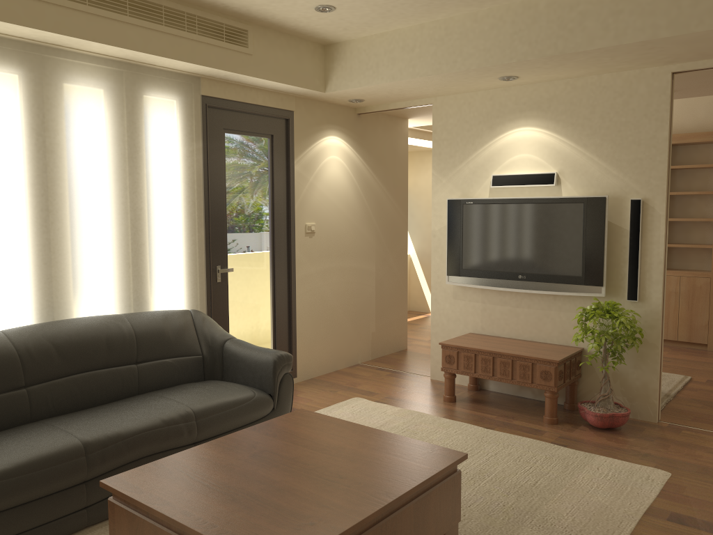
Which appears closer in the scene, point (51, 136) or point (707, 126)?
point (51, 136)

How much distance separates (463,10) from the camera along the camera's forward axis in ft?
14.5

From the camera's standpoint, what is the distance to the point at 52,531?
2931 millimetres

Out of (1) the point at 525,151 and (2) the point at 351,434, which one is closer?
(2) the point at 351,434

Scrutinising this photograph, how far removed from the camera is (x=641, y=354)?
4.63 metres

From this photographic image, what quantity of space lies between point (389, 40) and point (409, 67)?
0.30 meters

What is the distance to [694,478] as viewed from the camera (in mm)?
3650

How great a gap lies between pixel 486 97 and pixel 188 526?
13.9 ft

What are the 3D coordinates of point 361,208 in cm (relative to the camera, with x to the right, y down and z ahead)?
(5, -60, 632)

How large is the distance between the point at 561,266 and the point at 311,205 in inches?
90.0

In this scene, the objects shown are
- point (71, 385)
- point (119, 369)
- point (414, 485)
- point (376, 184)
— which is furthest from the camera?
point (376, 184)

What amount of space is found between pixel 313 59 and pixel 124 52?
1.73 meters

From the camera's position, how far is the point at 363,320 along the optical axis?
6.44 metres

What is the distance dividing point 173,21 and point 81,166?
4.13ft

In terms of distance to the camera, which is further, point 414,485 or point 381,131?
point 381,131

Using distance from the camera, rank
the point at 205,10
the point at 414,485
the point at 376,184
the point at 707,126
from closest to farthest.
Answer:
the point at 414,485, the point at 205,10, the point at 376,184, the point at 707,126

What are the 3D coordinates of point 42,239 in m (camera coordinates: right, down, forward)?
(-1.95, -0.17, 3.83)

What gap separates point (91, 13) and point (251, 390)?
8.20 feet

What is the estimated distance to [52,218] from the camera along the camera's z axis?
12.7 feet

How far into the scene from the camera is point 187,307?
470 centimetres

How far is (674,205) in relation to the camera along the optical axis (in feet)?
24.1

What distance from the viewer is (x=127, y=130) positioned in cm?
423

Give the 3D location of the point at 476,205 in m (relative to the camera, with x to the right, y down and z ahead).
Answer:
(1.02, -0.53, 5.27)
